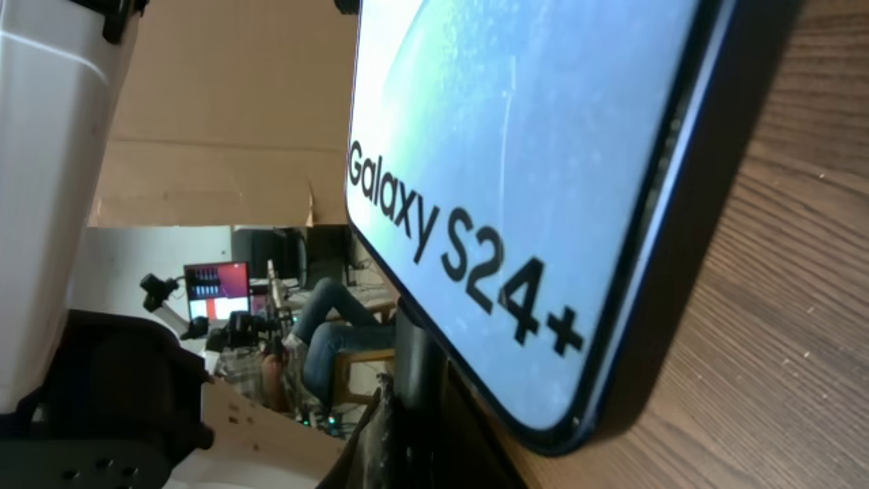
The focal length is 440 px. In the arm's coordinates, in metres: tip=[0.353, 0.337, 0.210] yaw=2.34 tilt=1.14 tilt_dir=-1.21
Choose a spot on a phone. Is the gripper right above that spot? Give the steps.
Phone: pixel (553, 117)
Spot straight below the gripper: right of the picture
Gap right in the picture ≈ 0.049 m, after correcting for the viewing angle (in raw pixels, the point is left of the landing spot)
Gap up in the picture ≈ 0.050 m
Picture right, in the arm's axes = (cos(yaw), sin(yaw)) = (cos(2.34), sin(2.34)) = (-0.696, 0.718)
Picture up, in the arm's axes = (-sin(yaw), cos(yaw)) = (-0.718, -0.696)
Move = gap right * picture right + gap up * picture up = 0.049 * (-0.696, 0.718) + 0.050 * (-0.718, -0.696) = (-0.070, 0.000) m
Target = tip + move = (0.353, 0.337) + (-0.070, 0.000) = (0.283, 0.337) m
Distance to move = sqrt((-0.070)^2 + 0.000^2) = 0.070 m
Lined up (within 0.02 m)? 0.070 >= 0.02, so no
